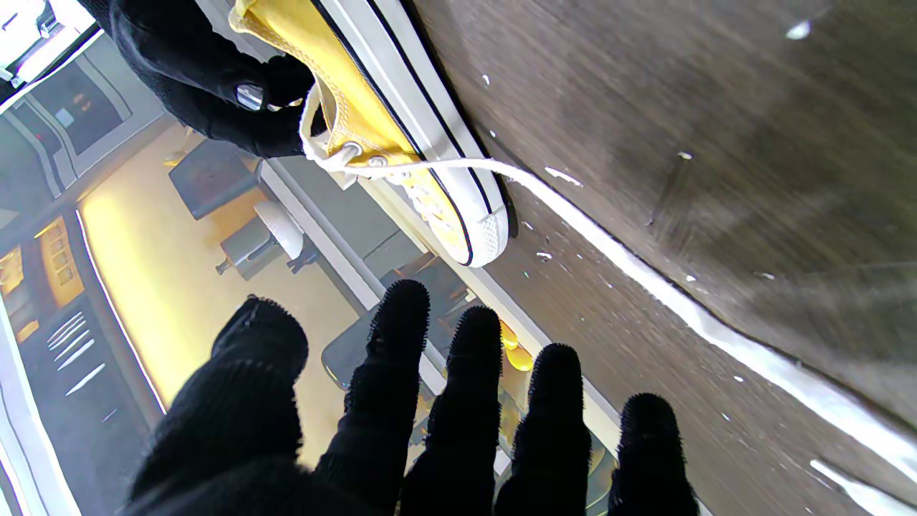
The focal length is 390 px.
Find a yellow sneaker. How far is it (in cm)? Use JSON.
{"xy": [392, 117], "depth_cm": 20.0}
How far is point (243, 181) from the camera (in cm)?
72.2
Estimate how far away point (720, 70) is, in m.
0.09
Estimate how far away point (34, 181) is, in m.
0.81
